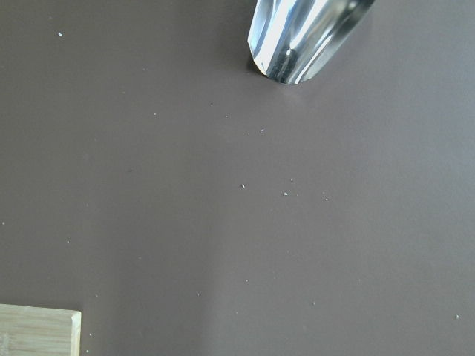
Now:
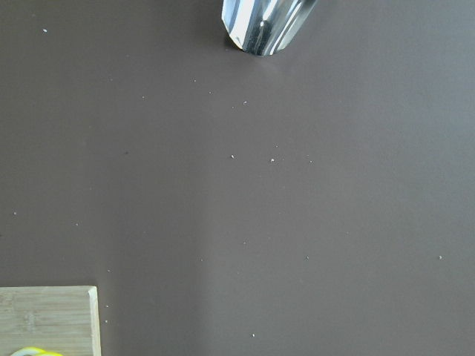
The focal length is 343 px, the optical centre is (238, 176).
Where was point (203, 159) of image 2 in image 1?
[212, 186]
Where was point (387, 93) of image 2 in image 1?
[412, 136]
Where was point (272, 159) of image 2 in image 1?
[285, 193]
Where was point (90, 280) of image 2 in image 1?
[75, 304]
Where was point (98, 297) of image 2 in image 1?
[81, 323]
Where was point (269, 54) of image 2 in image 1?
[294, 83]
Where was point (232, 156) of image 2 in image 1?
[243, 186]
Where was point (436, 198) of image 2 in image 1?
[457, 252]
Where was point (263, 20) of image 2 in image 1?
[290, 48]
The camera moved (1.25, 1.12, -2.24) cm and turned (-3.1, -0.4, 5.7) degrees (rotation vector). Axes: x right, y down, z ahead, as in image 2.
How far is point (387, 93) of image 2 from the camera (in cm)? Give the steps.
In image 1: (412, 136)
Lens distortion: small
With the camera's turn undone = (412, 136) rotated by (3.1, 0.4, -5.7) degrees = (411, 99)
Shift in x = 411 - 387 = 24 px
Pixels from centre = 411 - 238 = 173 px
Depth = (focal length * move right - pixels from centre * move ahead) / shift = (343 * 1.25 - 173 * (-2.24)) / 24 = (428.75 - (-387.52)) / 24 = 816.27 / 24 = 34.0 cm
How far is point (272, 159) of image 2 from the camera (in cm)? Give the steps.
In image 1: (285, 193)
Lens distortion: small
With the camera's turn undone = (285, 193) rotated by (3.1, 0.4, -5.7) degrees = (288, 170)
Shift in x = 288 - 272 = 16 px
Pixels from centre = 288 - 238 = 50 px
Depth = (focal length * move right - pixels from centre * move ahead) / shift = (343 * 1.25 - 50 * (-2.24)) / 16 = (428.75 - (-112)) / 16 = 540.75 / 16 = 33.8 cm
